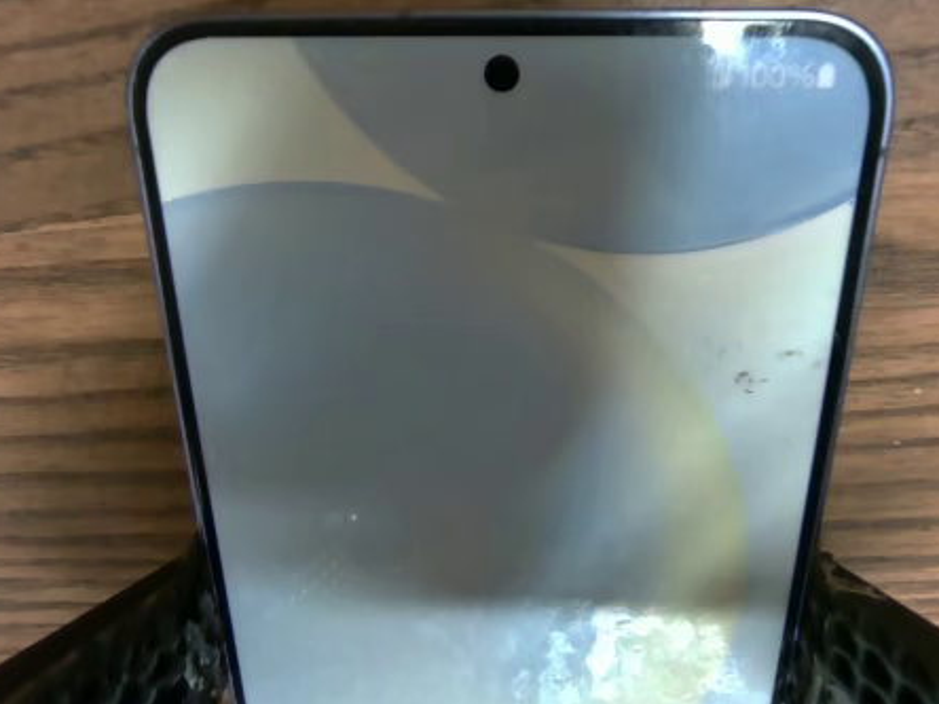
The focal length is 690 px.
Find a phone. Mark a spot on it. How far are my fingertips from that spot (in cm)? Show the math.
Where the fingertips would meet: at (507, 588), depth ≈ 9.5 cm
Phone: at (514, 216), depth ≈ 7.0 cm
Forward = object depth - fingertip depth = 7.0 - 9.5 = -2.5 cm
Right of the fingertips ≈ 0.1 cm
Down from the fingertips ≈ -4.7 cm
Straight-line distance = sqrt(forward^2 + right^2 + down^2) = sqrt((-2.5)^2 + 0.1^2 + (-4.7)^2) = 5.3 cm
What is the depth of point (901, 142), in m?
0.075
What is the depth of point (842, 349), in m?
0.076
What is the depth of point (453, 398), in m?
0.078
